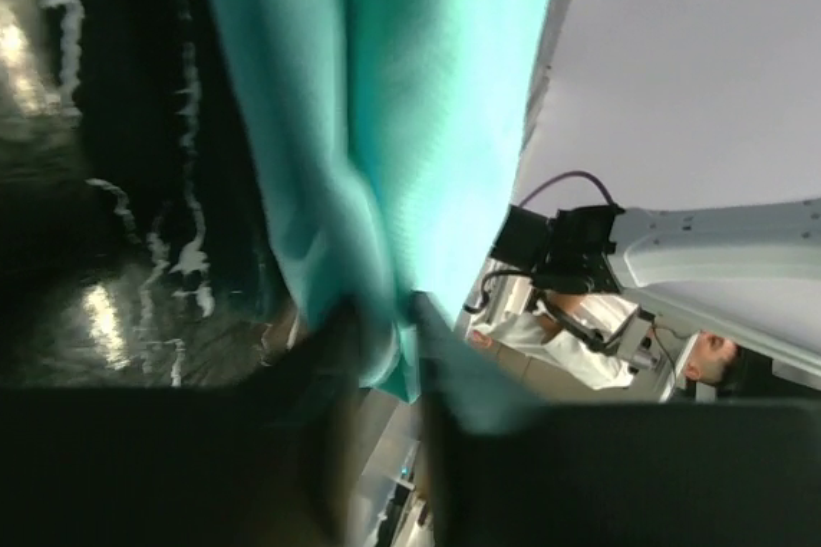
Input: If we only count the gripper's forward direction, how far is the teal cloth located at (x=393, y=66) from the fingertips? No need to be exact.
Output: Approximately 2 cm.
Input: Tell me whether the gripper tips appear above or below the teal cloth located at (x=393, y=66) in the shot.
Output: Below.
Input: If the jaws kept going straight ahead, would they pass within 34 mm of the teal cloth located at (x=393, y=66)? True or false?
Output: False.
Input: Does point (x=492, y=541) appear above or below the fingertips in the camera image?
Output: Below.
